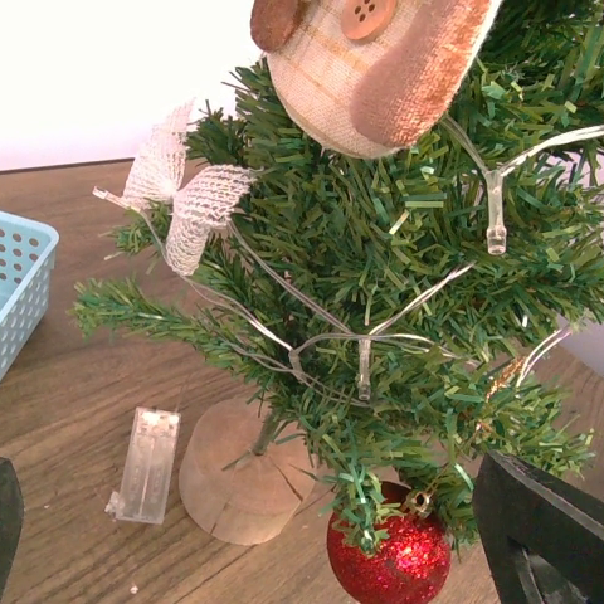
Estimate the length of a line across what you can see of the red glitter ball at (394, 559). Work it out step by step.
Physical size ≈ 4.5 cm
Edges: (328, 558), (449, 560)
Size in pixels = √((449 - 328)² + (560 - 558)²) = 121 px
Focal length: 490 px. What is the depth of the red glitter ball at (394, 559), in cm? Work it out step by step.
Depth = focal length · physical size / size in pixels = 490 · 4.5 / 121 = 18.2 cm
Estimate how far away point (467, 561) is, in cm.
39.1
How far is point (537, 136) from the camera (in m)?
0.145
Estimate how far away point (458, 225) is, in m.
0.175
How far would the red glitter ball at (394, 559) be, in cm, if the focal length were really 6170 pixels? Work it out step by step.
Depth = focal length · physical size / size in pixels = 6170 · 4.5 / 121 = 229.5 cm
